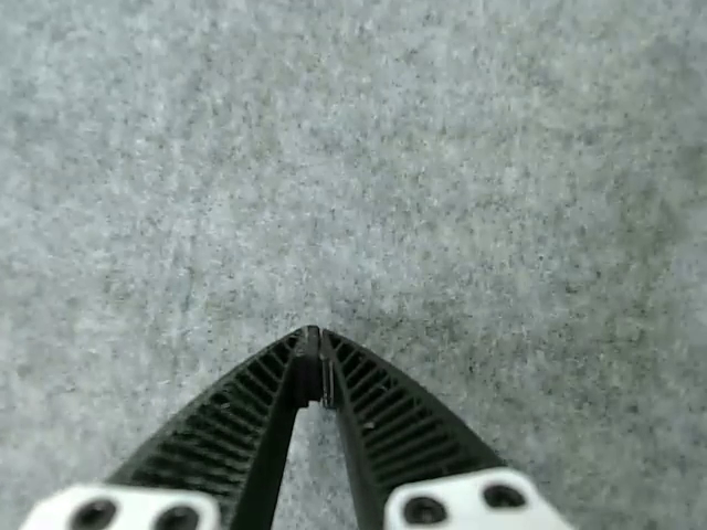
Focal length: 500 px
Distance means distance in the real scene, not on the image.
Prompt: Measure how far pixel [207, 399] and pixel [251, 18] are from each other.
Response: 102 mm

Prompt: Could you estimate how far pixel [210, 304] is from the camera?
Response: 135 mm

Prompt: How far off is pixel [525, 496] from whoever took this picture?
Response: 73 mm

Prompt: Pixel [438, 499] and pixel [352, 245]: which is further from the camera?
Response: Pixel [352, 245]

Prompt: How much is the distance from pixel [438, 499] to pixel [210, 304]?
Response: 83 mm

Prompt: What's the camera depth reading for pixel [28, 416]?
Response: 140 mm

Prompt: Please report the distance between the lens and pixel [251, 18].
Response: 139 mm

